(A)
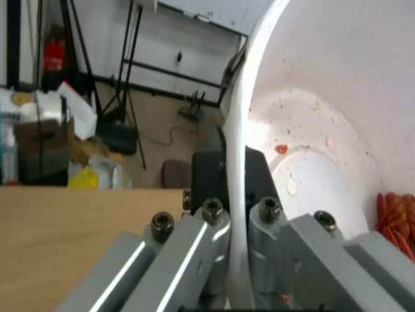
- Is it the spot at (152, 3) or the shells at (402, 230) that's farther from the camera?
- The spot at (152, 3).
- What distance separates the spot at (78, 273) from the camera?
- Around 47 centimeters.
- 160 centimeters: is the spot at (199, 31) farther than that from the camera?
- Yes.
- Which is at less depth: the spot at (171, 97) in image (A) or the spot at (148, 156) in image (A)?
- The spot at (148, 156) in image (A).
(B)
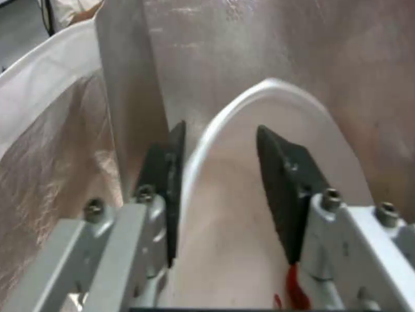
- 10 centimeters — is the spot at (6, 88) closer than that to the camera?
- No.
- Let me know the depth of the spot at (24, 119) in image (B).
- Around 17 centimeters.
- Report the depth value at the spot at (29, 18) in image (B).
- Around 246 centimeters.
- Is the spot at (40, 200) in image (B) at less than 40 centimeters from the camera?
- Yes.
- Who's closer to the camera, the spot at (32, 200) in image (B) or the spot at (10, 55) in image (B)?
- The spot at (32, 200) in image (B).
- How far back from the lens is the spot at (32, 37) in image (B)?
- Around 252 centimeters.
